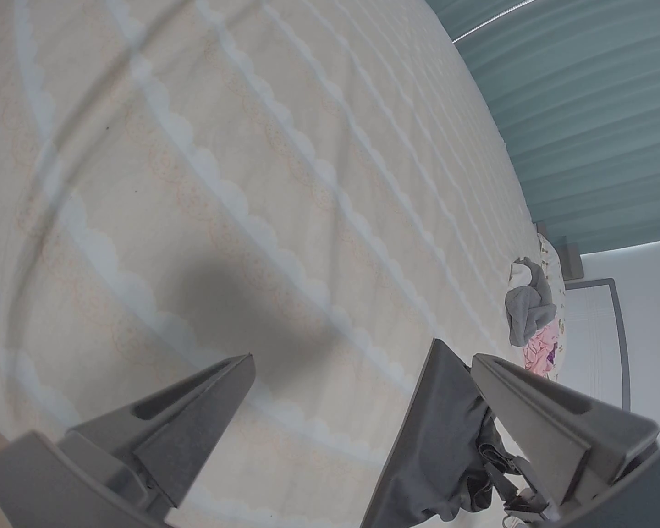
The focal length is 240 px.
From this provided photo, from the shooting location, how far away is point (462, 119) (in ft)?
1.526

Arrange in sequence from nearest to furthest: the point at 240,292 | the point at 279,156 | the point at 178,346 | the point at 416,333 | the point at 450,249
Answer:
1. the point at 178,346
2. the point at 240,292
3. the point at 279,156
4. the point at 416,333
5. the point at 450,249

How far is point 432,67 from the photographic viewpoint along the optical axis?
0.412 metres

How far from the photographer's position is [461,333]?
0.985 ft

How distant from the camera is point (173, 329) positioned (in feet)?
0.377

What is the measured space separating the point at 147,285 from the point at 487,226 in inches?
21.51

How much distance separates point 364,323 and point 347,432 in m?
0.091

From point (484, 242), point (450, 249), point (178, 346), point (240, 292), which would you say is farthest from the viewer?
point (484, 242)

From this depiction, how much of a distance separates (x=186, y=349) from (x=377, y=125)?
0.270 meters

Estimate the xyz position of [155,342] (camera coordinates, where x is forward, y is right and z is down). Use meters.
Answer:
(0.108, -0.091, 0.041)

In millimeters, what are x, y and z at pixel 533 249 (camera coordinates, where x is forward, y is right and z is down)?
(848, 921, -51)

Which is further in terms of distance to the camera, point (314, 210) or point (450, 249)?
point (450, 249)

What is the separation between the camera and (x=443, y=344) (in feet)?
0.810

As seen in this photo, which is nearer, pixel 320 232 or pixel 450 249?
pixel 320 232

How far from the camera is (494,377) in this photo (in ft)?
0.224

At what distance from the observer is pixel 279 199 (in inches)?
6.38

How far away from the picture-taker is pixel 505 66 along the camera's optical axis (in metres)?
0.793

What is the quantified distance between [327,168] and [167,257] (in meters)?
0.136

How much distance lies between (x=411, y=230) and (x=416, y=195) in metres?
0.052

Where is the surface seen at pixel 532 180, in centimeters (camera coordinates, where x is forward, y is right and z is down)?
(113.8, 128.9, -52.3)

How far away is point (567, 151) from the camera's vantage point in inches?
34.18

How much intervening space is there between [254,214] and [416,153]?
9.48 inches

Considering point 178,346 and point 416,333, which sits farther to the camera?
point 416,333
